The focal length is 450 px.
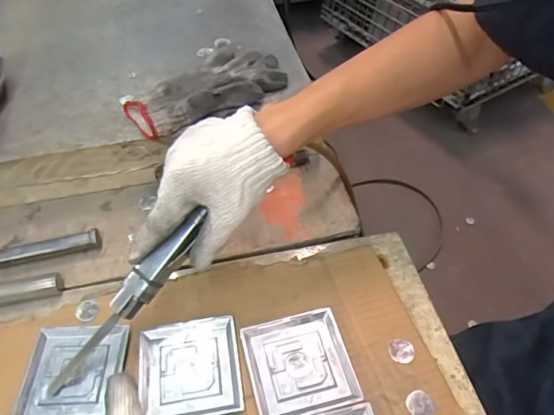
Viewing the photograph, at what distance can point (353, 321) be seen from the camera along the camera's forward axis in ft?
1.440

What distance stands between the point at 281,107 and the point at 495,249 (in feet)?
3.639

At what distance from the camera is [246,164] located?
14.84 inches

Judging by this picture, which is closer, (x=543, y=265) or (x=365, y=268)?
(x=365, y=268)

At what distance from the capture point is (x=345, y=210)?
1.738 feet

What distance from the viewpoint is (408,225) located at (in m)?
1.424

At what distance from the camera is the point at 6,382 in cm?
41.1

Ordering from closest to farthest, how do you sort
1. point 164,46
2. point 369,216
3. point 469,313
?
point 164,46 < point 469,313 < point 369,216

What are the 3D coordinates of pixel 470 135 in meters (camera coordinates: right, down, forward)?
(0.661, -0.246, 1.574)

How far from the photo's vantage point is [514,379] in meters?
0.432

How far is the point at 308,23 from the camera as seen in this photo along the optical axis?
2025 millimetres

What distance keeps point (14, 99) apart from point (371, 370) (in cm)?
55.0

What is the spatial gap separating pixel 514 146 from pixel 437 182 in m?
0.309

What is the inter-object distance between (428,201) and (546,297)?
43.0 centimetres

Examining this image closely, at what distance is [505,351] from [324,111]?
0.304 metres

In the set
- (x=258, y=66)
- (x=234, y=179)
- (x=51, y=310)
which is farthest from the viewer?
(x=258, y=66)

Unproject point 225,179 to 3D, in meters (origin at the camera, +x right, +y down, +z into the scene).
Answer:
(-0.044, -0.023, 0.378)

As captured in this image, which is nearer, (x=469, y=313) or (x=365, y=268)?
(x=365, y=268)

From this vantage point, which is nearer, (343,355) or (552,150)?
(343,355)

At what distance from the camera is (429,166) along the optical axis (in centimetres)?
152.0

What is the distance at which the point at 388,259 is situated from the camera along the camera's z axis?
48.6cm

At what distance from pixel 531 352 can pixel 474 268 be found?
882mm

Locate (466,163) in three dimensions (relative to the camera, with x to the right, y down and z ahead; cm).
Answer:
(62.3, -14.4, 151.3)
